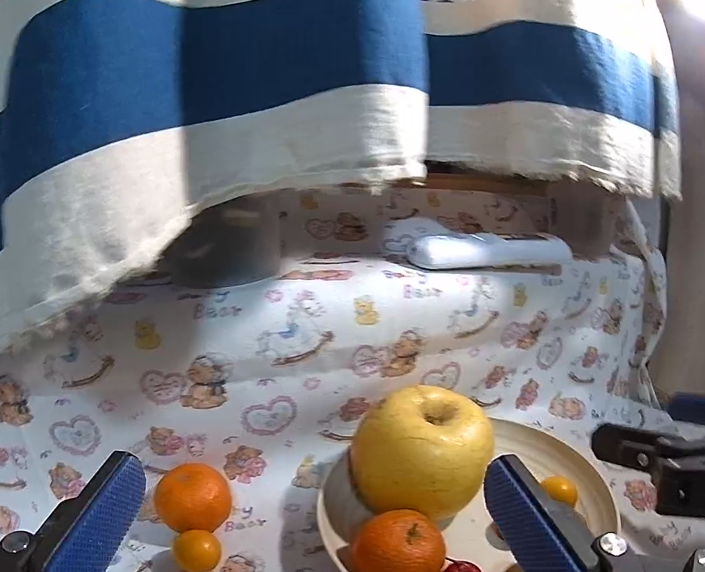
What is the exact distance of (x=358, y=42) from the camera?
163 millimetres

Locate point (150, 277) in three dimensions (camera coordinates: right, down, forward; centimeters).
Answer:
(-14.1, -0.9, 26.1)

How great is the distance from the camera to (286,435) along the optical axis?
262mm

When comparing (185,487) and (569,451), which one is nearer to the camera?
(185,487)

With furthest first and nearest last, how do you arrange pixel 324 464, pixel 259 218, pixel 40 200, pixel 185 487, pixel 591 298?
pixel 591 298 → pixel 324 464 → pixel 259 218 → pixel 185 487 → pixel 40 200

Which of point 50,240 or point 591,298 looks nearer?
point 50,240

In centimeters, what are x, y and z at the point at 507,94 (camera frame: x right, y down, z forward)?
(11.6, -14.3, 26.1)

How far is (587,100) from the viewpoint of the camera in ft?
0.764

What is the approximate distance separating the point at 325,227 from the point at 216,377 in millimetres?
176

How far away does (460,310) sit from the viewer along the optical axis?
28.1cm

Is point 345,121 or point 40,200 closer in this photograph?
point 40,200

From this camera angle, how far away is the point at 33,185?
101mm

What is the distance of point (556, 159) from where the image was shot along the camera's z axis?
0.825 ft

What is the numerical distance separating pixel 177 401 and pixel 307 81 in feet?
0.639

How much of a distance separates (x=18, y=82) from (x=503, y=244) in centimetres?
30.8

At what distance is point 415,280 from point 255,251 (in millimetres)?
108

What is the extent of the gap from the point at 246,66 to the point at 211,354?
0.160 metres

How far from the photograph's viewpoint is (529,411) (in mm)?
358

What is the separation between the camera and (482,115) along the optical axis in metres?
0.293

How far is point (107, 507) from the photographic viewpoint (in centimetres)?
7.2

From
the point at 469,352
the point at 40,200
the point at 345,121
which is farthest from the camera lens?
the point at 469,352

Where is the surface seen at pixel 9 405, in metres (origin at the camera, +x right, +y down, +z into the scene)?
(-0.214, 0.068, 0.178)

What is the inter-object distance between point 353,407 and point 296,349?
0.068 metres
